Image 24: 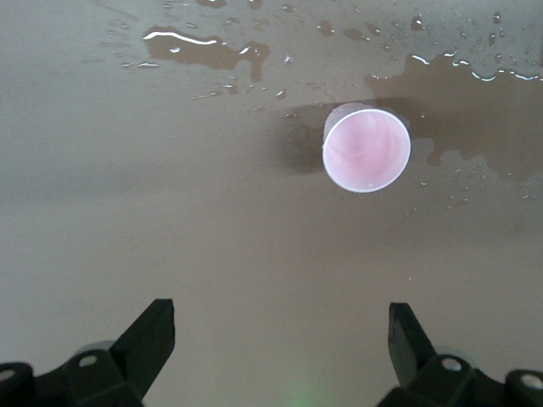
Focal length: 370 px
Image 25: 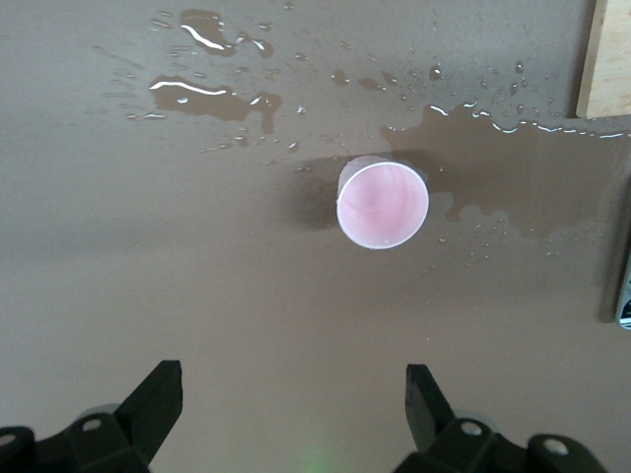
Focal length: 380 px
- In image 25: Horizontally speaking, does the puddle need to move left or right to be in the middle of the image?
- left
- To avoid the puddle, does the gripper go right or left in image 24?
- left
